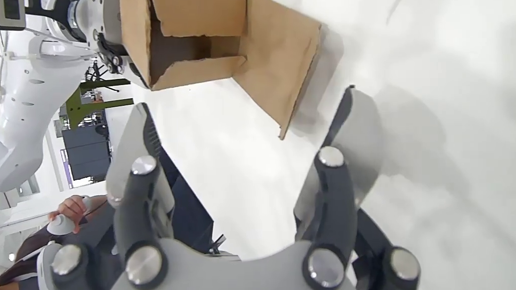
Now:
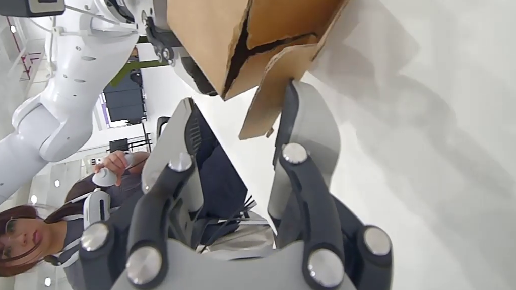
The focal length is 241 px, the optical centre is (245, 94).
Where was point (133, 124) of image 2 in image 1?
[98, 181]
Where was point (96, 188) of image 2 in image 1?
[50, 240]
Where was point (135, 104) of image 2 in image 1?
[100, 159]
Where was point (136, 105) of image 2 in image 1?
[101, 159]
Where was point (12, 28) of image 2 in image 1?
out of view
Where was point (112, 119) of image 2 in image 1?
[75, 177]
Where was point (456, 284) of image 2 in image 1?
hidden
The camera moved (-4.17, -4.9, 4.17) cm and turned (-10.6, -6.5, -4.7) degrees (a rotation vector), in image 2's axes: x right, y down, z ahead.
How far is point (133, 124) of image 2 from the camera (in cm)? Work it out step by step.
Match in image 1: (98, 181)
Lens distortion: small
With the camera's turn undone = (98, 181) rotated by (10.6, 6.5, 4.7) degrees = (134, 120)
Parallax in y = 120 - 124 = -4 px, too small to triangulate
Depth ~ 542.7 cm
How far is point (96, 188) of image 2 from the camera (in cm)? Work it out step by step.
Match in image 1: (50, 240)
Lens distortion: too large to triangulate
Depth ~ 82.9 cm
